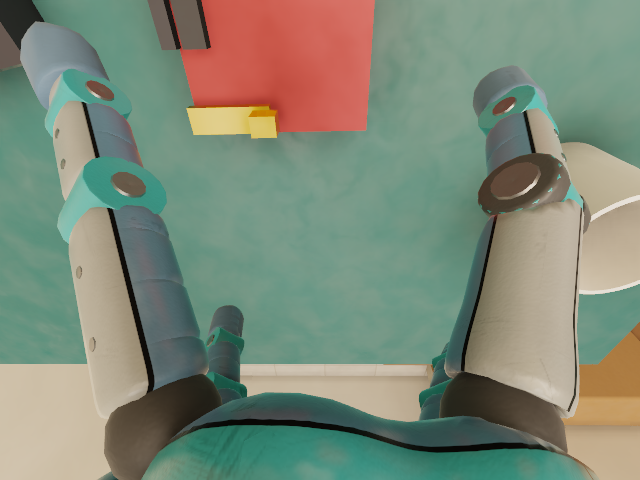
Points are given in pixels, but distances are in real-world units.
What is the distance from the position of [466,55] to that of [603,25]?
0.290 ft

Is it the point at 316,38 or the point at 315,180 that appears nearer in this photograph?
the point at 316,38

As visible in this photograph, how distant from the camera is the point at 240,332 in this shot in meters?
0.148

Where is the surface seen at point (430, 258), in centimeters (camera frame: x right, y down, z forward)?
(12.1, 2.0, 33.4)

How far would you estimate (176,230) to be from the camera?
0.316 meters

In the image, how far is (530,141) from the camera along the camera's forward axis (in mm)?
63

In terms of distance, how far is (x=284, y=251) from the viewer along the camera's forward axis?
1.087 ft

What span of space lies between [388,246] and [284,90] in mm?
195

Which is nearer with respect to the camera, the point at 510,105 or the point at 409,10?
the point at 510,105

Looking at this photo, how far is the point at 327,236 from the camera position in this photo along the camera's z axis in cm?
31.8

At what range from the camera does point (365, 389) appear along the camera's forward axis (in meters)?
1.802

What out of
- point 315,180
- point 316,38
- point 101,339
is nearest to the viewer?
point 101,339

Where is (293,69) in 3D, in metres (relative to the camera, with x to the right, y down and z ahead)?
(-0.015, -0.099, 0.178)

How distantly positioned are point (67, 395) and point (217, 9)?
1252mm

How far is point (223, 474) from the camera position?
0.089 feet

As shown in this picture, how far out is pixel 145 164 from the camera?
0.272m

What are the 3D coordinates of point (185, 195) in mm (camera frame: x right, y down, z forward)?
(-128, -42, 291)

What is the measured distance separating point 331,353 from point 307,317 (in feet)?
0.293

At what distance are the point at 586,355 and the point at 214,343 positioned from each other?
1.794ft

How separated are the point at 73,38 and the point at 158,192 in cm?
4.6

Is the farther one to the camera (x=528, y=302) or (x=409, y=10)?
(x=409, y=10)

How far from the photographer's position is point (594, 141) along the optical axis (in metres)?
0.253

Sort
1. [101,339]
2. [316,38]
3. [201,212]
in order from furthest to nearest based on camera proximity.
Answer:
1. [201,212]
2. [316,38]
3. [101,339]
